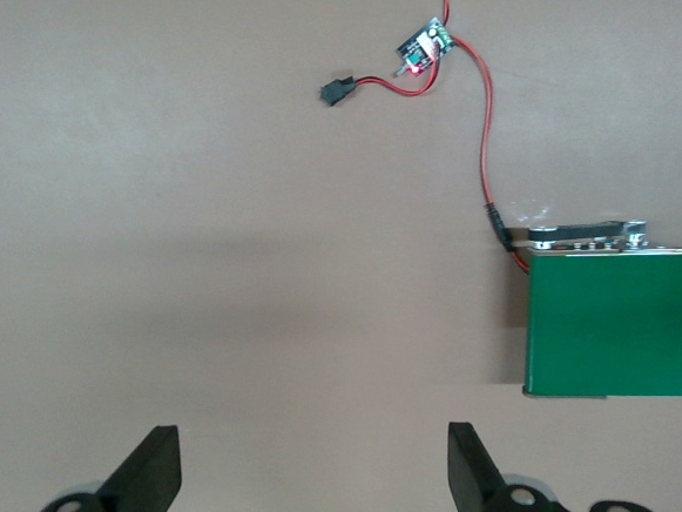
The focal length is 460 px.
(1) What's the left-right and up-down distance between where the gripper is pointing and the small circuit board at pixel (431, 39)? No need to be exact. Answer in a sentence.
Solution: Slide 10 cm to the right and 26 cm up.
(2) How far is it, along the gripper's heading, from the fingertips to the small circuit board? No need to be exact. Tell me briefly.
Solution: Roughly 33 cm.
